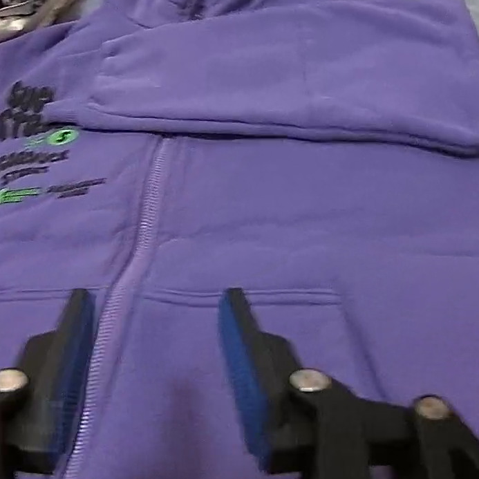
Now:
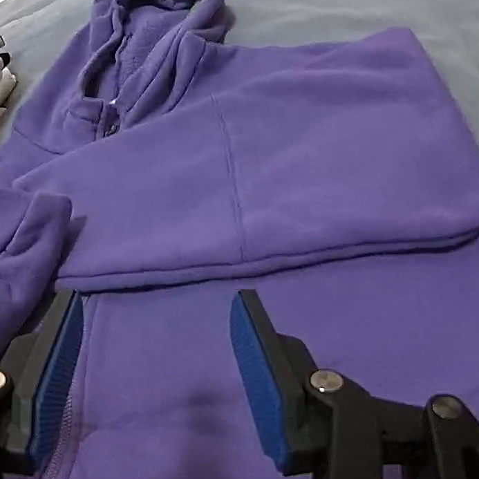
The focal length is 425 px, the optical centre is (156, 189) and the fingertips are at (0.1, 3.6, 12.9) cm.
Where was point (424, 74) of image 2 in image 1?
[467, 34]
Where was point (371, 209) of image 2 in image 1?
[410, 113]
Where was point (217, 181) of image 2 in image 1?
[290, 68]
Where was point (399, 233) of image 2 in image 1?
[429, 134]
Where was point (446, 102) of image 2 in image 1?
out of view
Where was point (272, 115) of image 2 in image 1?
[341, 30]
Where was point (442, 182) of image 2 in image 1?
[465, 110]
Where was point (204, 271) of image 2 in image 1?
[278, 129]
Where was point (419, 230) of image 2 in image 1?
[444, 135]
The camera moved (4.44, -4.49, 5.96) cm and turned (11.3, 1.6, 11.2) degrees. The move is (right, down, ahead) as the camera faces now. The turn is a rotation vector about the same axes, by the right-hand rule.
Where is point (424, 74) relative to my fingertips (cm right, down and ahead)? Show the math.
Match in image 1: (467, 34)
Lens distortion: too large to triangulate
Depth by eye ≈ 23.9 cm
Right of the camera ≈ 18.1 cm
Down from the camera ≈ -7.8 cm
Offset = (right, down, depth) - fingertips = (18.1, -7.8, 23.9) - (0.1, 3.6, 12.9) = (18.0, -11.4, 11.0) cm
Between the fingers? no
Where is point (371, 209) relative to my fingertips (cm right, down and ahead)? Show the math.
Match in image 1: (410, 113)
Lens distortion: too large to triangulate
Depth by eye ≈ 20.3 cm
Right of the camera ≈ 11.3 cm
Down from the camera ≈ 1.0 cm
Offset = (right, down, depth) - fingertips = (11.3, 1.0, 20.3) - (0.1, 3.6, 12.9) = (11.2, -2.6, 7.4) cm
Between the fingers? no
